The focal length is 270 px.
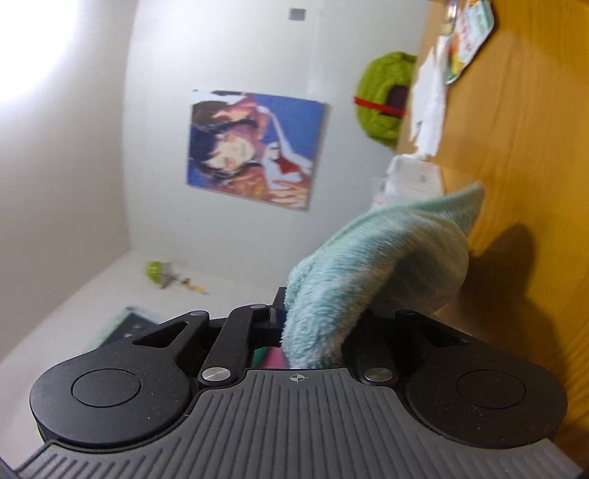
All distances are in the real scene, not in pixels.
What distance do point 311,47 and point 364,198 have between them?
37.78 inches

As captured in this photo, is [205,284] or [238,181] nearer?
[238,181]

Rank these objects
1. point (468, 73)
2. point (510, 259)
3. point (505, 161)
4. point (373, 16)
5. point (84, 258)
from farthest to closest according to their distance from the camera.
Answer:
point (84, 258)
point (373, 16)
point (468, 73)
point (505, 161)
point (510, 259)

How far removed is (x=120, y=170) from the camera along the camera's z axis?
1.846 meters

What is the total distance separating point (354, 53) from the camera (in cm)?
128.5

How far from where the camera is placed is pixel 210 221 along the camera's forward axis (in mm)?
1914

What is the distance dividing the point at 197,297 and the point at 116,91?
5.622 feet

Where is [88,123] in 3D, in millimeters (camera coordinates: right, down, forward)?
(-1517, -776, 1407)

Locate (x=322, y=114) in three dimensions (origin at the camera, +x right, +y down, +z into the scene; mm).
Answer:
(122, -676, 1469)

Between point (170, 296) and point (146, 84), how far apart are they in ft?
5.210

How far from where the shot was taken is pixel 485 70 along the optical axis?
0.201 meters

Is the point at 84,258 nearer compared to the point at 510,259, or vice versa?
the point at 510,259

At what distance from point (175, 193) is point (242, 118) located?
2.536 feet

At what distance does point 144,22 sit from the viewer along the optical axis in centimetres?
135.8

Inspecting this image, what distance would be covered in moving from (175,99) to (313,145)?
102.2 cm

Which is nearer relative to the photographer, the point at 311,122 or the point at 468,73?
the point at 468,73

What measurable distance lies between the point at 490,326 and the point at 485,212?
99 mm

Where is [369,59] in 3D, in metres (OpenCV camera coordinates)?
(0.378, -0.962, 1.283)

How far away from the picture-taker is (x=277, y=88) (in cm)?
145.7

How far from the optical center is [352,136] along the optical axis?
148.8cm

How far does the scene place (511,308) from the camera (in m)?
0.136

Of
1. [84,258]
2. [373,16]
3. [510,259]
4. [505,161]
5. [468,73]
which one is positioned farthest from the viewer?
[84,258]

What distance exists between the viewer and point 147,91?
62.64 inches
